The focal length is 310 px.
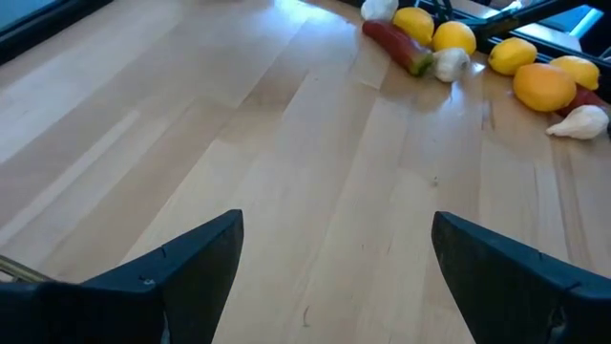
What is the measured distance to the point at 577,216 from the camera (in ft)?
1.110

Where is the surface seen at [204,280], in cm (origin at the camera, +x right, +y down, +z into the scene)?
(-2.6, 2.7, 7.8)

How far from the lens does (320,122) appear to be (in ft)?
1.162

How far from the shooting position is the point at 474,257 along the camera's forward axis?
0.083 meters

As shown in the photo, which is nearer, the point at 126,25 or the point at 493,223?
the point at 493,223

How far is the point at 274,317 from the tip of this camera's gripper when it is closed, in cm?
15.6

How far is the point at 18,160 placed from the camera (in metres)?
0.270

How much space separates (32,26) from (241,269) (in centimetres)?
36.3

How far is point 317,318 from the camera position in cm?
23.8

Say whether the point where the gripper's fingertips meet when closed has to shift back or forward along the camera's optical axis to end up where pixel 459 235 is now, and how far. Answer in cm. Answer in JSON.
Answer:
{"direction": "back", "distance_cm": 2.0}

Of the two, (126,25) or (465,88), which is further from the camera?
(465,88)

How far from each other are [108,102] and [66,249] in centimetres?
16.0

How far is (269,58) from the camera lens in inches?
15.91

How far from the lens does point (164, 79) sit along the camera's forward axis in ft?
1.158

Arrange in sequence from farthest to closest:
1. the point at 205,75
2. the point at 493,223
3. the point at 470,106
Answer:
the point at 470,106 > the point at 205,75 > the point at 493,223

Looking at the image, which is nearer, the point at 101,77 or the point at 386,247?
the point at 386,247

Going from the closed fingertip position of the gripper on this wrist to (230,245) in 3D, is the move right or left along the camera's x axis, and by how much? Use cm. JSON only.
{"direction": "left", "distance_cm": 3.4}

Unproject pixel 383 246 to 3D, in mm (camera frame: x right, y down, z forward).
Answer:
(68, 64, 280)

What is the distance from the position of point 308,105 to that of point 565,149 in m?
0.340

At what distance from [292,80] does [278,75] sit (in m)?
0.020

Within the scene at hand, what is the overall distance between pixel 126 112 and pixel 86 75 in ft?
0.242

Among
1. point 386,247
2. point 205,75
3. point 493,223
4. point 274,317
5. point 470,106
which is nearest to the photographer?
point 274,317

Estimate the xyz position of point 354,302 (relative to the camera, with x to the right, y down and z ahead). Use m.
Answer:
(0.037, 0.103, 0.249)

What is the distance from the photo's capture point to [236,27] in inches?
16.97

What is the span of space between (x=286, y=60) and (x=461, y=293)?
376mm

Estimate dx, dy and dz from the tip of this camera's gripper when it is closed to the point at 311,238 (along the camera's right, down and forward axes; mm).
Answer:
(-7, 37, 164)

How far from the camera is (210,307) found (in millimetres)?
82
